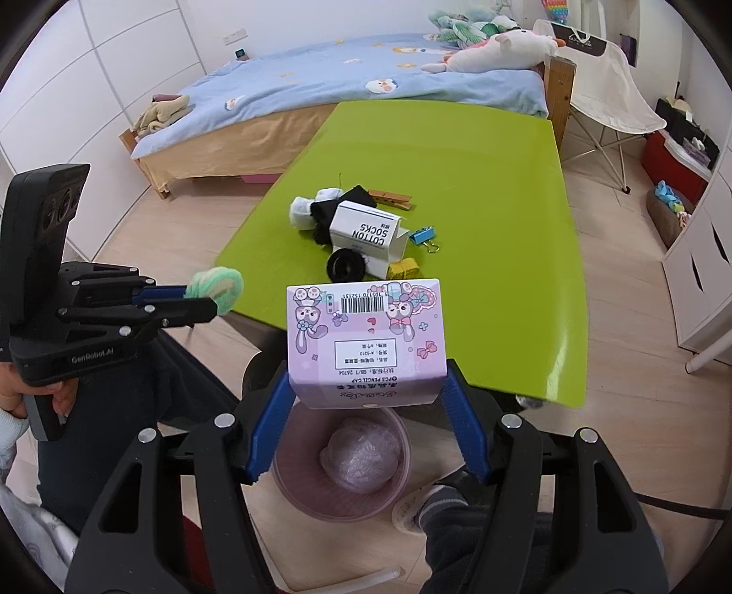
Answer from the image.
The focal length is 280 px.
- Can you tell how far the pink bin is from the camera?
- About 50.2cm
